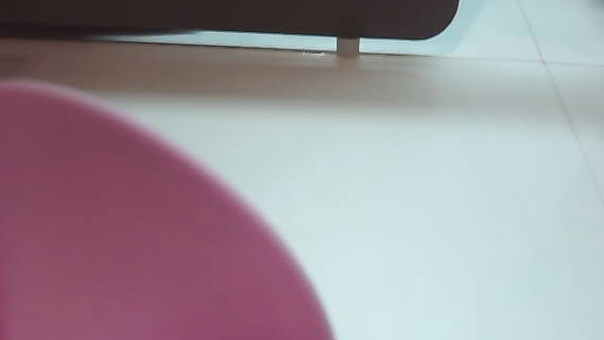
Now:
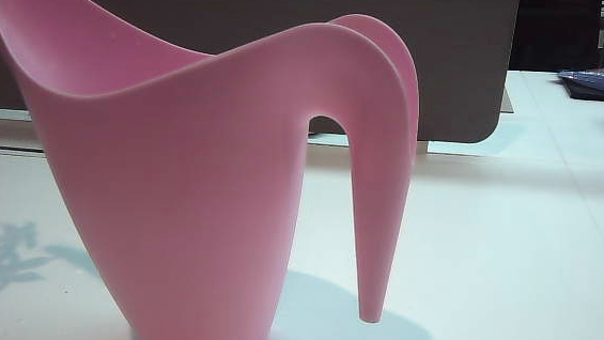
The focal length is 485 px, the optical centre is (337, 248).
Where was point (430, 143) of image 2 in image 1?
[362, 41]
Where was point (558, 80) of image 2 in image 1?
out of view
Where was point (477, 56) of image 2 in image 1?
out of view
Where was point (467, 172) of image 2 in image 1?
[417, 92]
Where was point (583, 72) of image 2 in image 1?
out of view
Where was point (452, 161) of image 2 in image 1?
[395, 71]
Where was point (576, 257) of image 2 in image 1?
[576, 260]
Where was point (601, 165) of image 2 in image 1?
[589, 63]
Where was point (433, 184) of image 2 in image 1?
[371, 121]
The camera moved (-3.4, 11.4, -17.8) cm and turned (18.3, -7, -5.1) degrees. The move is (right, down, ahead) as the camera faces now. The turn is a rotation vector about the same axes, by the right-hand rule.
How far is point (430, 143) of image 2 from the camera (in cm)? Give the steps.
Same point in image 1: (362, 41)
Lens distortion: small
With the camera's turn undone = (362, 41) rotated by (-18.3, 7, 5.1) degrees = (429, 211)
Shift in y = 211 - 143 = 68 px
Pixels from centre = 211 - 248 = -37 px
Depth = (focal length * move down - pixels from centre * move ahead) / shift = (485 * 11.4 - (-37) * (-17.8)) / 68 = (5529 - 658.6) / 68 = 4870.4 / 68 = 71.6 cm
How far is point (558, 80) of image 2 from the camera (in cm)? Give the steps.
Same point in image 1: out of view, so can't triangulate
Estimated depth ~ 118.9 cm
